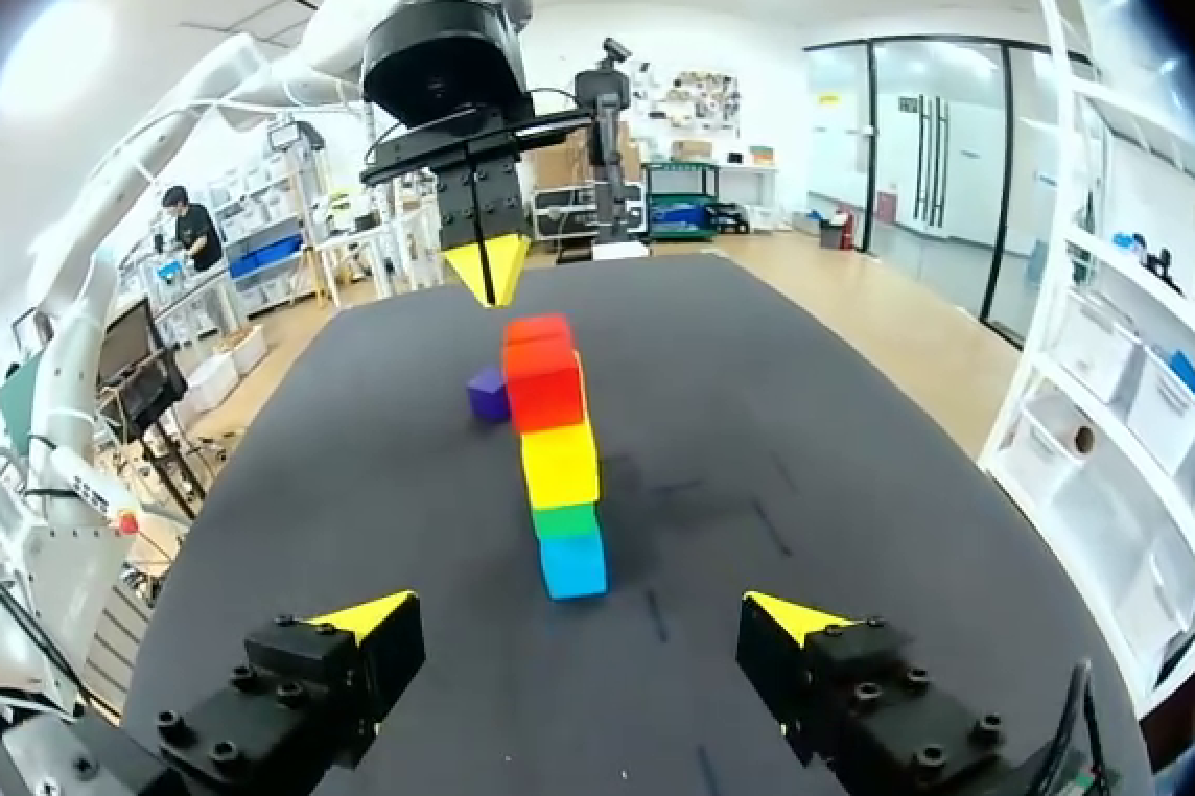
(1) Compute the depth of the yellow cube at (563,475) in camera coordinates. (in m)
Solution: I'd estimate 0.185 m.
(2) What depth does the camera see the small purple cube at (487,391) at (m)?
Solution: Estimated at 0.337 m.
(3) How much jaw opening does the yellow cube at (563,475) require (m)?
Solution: 0.030 m
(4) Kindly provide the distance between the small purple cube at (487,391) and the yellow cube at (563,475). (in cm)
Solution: About 17.6 cm apart.
